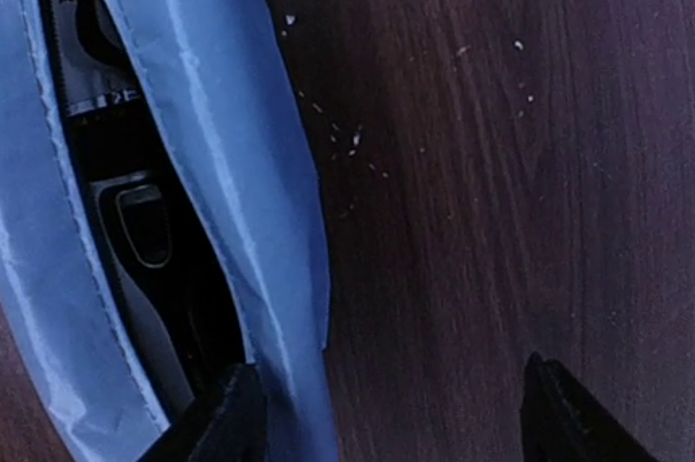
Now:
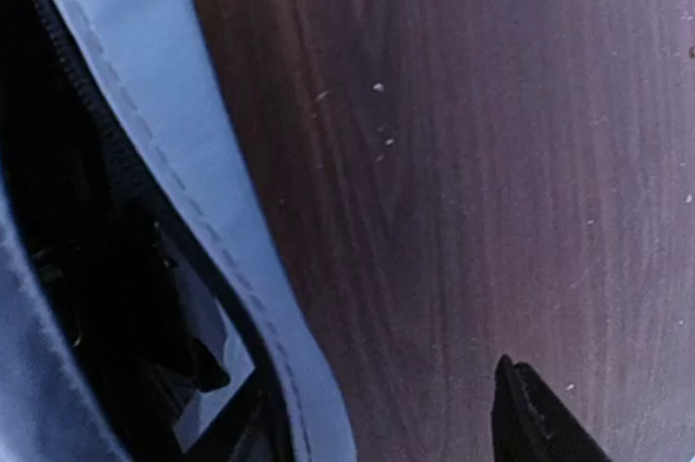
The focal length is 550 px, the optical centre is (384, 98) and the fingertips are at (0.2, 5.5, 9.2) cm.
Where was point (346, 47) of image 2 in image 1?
[485, 6]
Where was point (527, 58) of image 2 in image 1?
[670, 25]
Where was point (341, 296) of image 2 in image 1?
[479, 250]
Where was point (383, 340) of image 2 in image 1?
[519, 301]
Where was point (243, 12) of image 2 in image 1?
out of view
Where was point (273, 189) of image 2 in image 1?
[414, 138]
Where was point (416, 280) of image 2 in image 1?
[555, 242]
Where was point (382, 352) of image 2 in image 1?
[516, 315]
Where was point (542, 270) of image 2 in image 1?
[689, 247]
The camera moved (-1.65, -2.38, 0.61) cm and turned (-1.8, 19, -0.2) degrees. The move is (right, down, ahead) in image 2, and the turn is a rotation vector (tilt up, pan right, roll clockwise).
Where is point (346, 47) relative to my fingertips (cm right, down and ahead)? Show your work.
Match in image 1: (485, 6)
Lens distortion: small
With the camera's turn undone = (485, 6) rotated by (1.8, -19, 0.2) degrees = (301, -11)
Shift in y = -11 - 47 = -58 px
Pixels from centre = -11 - 98 = -109 px
Depth = (focal length * move down - pixels from centre * move ahead) / shift = (550 * (-2.38) - (-109) * 0.61) / (-58) = (-1309 - (-66.49)) / (-58) = -1242.51 / (-58) = 21.4 cm
Right of the camera = (x - centre x) * depth / focal length = (346 - 384) * 21.4 / 550 = -1.5 cm
Down from the camera = (y - centre y) * depth / focal length = (47 - 98) * 21.4 / 550 = -2.0 cm
Offset = (right, down, depth) - fingertips = (-1.5, -2.0, 21.4) - (0.2, 5.5, 9.2) = (-1.7, -7.5, 12.2) cm
Between the fingers? no
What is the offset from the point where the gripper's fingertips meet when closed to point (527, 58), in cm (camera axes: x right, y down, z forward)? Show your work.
Match in image 1: (670, 25)
Lens distortion: too large to triangulate
Depth: about 26.1 cm
Right of the camera: about 7.0 cm
Down from the camera: about -1.9 cm
Offset = (right, down, depth) - fingertips = (7.0, -1.9, 26.1) - (0.2, 5.5, 9.2) = (6.8, -7.4, 16.9) cm
Between the fingers? no
